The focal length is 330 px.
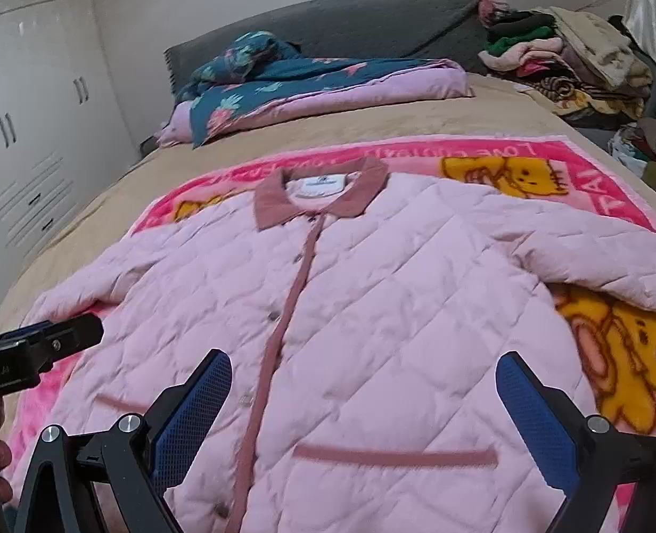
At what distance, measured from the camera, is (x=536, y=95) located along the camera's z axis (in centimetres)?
112.9

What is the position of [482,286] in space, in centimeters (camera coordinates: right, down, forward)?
(15.0, 2.0, 29.3)

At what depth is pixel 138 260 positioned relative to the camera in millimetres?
481

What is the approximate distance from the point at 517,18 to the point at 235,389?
2.025m

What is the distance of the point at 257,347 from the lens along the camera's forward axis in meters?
0.300

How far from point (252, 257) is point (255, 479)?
0.286 m

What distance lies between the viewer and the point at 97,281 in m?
0.465

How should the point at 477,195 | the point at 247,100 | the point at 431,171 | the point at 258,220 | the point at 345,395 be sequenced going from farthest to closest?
the point at 247,100
the point at 431,171
the point at 258,220
the point at 477,195
the point at 345,395

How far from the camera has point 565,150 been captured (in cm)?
53.0

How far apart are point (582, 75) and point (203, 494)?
1.912 metres

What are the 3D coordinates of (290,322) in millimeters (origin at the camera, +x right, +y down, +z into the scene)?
(-38, 56, 319)

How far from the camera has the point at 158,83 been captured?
211.5 cm

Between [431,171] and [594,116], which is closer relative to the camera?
[431,171]

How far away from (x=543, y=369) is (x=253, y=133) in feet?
4.187

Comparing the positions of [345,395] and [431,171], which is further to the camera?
[431,171]

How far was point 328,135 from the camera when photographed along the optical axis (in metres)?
0.953

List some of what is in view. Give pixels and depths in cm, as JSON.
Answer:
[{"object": "pale pink quilted jacket", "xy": [377, 319], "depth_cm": 29.5}]

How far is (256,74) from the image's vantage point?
4.505 feet
